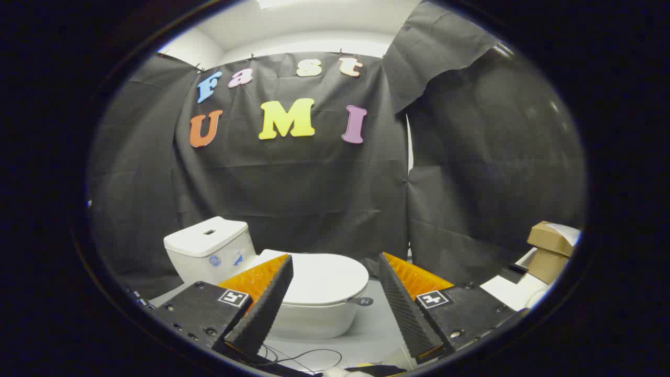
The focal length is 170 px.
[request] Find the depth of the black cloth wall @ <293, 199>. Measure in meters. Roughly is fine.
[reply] 1.12 m or so.
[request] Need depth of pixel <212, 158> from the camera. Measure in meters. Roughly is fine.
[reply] It's about 0.94 m away.
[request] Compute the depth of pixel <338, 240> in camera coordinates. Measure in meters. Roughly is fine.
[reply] 1.23 m.
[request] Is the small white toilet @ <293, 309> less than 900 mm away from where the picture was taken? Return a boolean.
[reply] true
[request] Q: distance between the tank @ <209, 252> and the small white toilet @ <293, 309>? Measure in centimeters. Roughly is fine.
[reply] roughly 32 cm
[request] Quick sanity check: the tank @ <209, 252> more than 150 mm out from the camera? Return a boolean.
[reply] true
